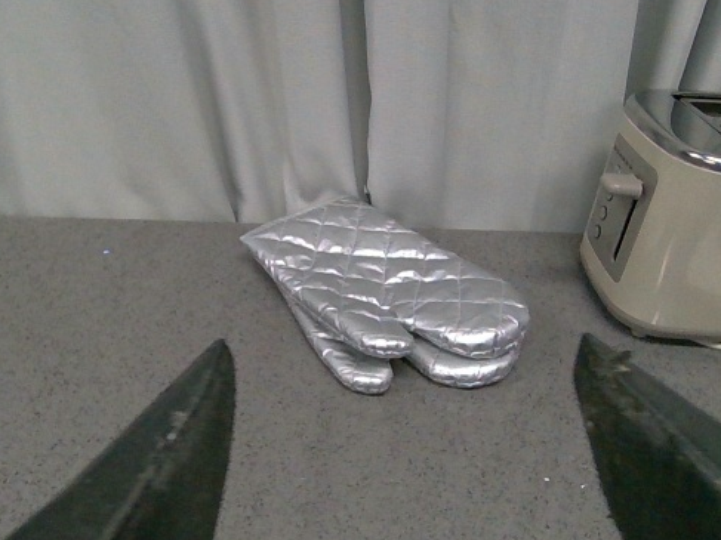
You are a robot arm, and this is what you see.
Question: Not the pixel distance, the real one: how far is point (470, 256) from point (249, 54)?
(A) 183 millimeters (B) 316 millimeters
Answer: (B)

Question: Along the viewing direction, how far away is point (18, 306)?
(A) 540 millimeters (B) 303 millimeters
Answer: (A)

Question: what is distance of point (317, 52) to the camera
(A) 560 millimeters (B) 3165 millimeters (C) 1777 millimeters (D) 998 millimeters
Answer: (A)

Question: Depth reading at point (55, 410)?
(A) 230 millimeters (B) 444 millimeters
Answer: (B)

